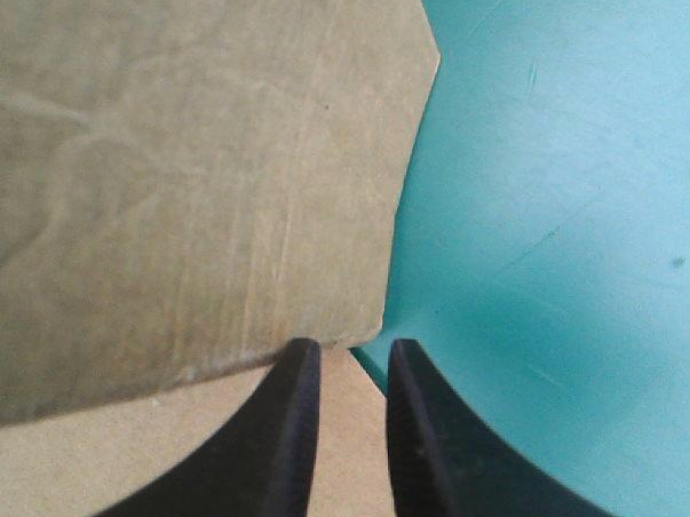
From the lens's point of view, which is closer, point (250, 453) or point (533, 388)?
point (250, 453)

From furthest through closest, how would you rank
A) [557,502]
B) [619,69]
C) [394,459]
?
1. [619,69]
2. [394,459]
3. [557,502]

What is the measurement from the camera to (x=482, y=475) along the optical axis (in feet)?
0.24

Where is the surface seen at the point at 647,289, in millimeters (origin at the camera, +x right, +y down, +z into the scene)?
(93, 10, 177)

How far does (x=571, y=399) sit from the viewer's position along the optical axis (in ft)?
0.61

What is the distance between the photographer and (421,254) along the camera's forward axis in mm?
202

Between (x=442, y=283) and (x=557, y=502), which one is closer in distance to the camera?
(x=557, y=502)

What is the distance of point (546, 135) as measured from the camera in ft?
0.61

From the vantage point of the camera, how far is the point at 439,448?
0.261ft

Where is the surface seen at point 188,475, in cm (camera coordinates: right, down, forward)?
(-1.9, 2.7, 7.2)

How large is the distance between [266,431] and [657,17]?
0.566ft

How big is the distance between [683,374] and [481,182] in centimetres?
8.5

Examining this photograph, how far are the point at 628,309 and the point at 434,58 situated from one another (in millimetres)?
103

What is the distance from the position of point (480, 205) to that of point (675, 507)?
4.28 inches

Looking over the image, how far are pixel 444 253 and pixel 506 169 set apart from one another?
35 mm

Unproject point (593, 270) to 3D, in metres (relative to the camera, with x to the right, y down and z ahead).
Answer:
(0.079, 0.004, 0.182)

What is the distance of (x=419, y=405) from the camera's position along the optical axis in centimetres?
9.2

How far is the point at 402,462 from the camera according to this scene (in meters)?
0.10

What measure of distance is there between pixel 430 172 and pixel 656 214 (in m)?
0.07

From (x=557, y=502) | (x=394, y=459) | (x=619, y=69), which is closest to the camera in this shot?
(x=557, y=502)

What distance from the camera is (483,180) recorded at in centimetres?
19.3

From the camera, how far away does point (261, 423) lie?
0.09m
